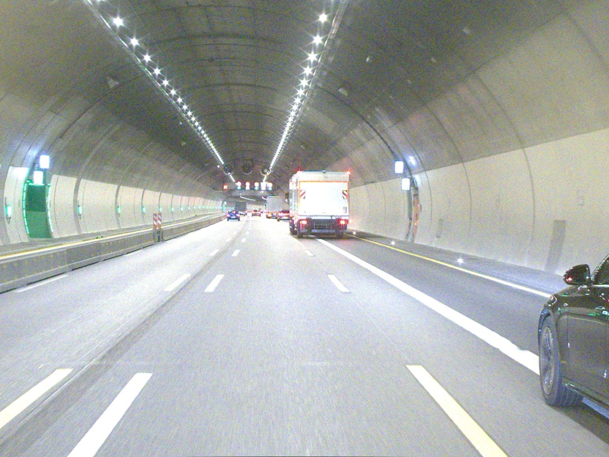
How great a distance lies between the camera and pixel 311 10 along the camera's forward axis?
4062cm

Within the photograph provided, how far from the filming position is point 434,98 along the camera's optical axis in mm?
42254

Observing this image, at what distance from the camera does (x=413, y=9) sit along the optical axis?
3269 centimetres

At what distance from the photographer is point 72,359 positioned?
1266cm

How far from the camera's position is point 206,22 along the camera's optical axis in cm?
4612

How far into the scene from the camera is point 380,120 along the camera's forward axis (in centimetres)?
5860

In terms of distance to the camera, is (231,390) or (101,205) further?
(101,205)

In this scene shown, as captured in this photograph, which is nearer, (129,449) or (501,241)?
(129,449)

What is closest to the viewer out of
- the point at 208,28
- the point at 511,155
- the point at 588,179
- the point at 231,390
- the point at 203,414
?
the point at 203,414

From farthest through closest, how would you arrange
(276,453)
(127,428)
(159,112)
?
1. (159,112)
2. (127,428)
3. (276,453)

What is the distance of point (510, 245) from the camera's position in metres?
37.0

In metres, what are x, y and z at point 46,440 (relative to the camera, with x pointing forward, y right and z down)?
(8.25, -1.63, 1.34)

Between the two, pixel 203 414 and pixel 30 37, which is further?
pixel 30 37

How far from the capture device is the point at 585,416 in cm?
908

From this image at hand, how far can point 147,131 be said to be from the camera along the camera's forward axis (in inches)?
3058

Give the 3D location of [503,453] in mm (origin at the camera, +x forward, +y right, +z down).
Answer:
(8251, 1257, 1412)

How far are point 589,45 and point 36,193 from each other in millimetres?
35032

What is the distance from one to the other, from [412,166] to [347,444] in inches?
1964

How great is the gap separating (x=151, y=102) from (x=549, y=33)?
141 ft

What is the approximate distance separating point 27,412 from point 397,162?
184 ft

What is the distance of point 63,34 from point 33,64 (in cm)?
170

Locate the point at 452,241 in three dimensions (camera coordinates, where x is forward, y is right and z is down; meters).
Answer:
(48.98, 5.54, 0.48)

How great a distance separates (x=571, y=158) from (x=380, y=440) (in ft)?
70.2
